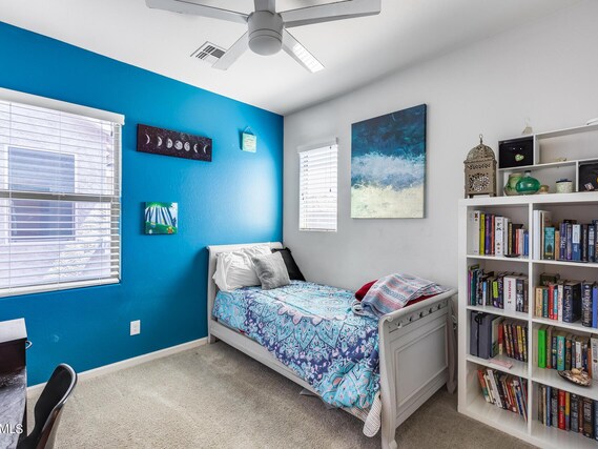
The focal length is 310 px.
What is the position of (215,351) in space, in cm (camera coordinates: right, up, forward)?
(-81, -124, 301)

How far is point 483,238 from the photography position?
2.13 metres

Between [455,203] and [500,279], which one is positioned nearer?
[500,279]

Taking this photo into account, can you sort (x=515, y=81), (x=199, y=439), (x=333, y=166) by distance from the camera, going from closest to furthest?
(x=199, y=439), (x=515, y=81), (x=333, y=166)

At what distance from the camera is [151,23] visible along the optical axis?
2.07m

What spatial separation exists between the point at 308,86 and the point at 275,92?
348 millimetres

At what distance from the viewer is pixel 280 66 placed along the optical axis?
8.78 ft

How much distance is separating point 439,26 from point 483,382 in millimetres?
2412

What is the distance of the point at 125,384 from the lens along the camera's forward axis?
2372 mm

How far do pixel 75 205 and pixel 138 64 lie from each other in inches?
51.6

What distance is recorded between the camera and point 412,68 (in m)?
2.70

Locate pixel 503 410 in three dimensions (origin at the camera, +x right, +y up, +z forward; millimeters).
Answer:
(1318, -1200, 2081)

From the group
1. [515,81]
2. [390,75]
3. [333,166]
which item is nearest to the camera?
[515,81]

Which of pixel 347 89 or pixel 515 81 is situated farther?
pixel 347 89

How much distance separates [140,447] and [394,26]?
303 cm

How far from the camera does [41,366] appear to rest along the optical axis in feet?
7.22

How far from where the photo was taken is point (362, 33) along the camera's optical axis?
2.19 m

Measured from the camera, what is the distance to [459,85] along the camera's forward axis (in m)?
2.45

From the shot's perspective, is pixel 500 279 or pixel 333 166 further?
pixel 333 166

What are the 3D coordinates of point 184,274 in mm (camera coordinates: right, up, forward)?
(-1130, -495, 3032)

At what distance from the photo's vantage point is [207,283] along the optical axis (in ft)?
10.5

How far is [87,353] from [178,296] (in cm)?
83

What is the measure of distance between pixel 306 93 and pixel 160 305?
8.28 ft
